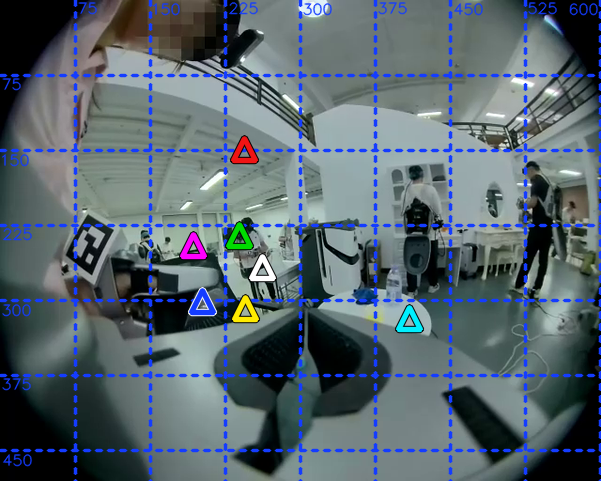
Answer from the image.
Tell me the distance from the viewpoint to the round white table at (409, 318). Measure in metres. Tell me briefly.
0.43 meters.
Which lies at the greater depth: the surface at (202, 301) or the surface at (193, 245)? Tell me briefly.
The surface at (193, 245) is the farther one.
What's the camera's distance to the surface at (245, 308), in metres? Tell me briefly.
2.23 meters.
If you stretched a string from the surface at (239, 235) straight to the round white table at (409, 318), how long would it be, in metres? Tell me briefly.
2.20 meters or so.
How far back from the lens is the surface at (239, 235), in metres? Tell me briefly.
Maybe 2.07 meters.
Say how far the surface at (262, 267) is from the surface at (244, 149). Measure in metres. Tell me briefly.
Around 2.12 meters.
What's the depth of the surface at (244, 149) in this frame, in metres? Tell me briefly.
Somewhere near 2.20 meters.
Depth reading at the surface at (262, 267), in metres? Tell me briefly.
Depth: 2.13 meters.
